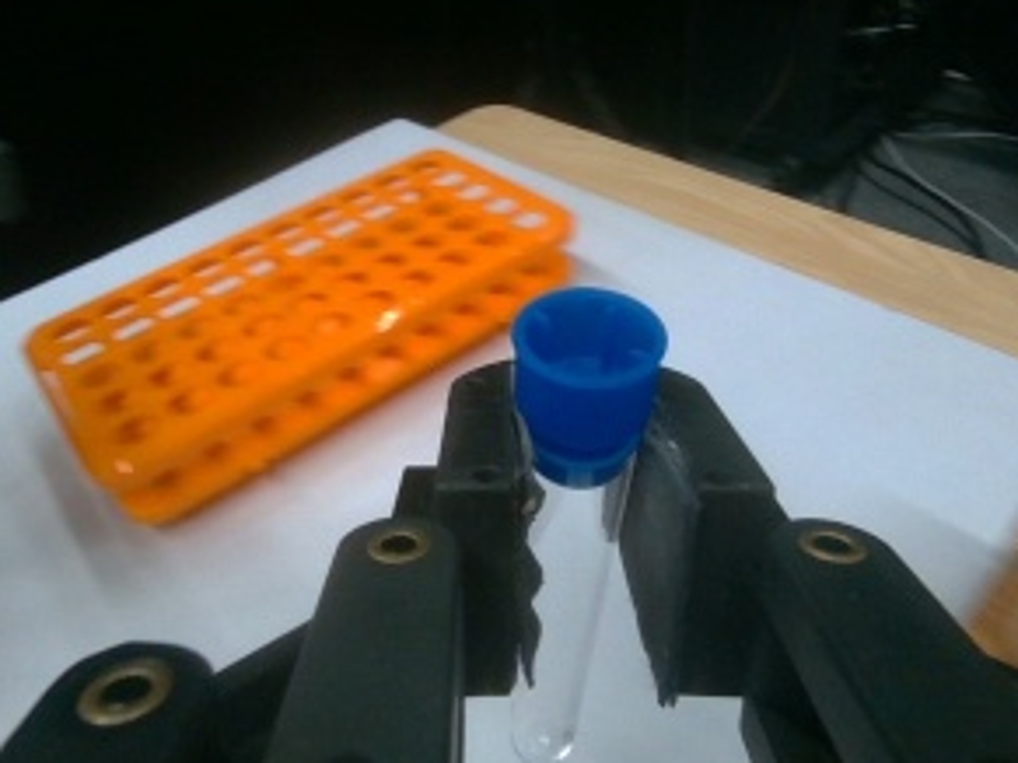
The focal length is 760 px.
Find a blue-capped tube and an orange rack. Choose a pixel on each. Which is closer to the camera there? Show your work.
Blue-capped tube: at (585, 330), depth ≈ 7.6 cm
Orange rack: at (243, 348), depth ≈ 32.3 cm
Depths: 7.6 < 32.3
Closer to the camera: blue-capped tube
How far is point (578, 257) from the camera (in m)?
0.430
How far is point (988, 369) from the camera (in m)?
0.330
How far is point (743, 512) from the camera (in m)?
0.071
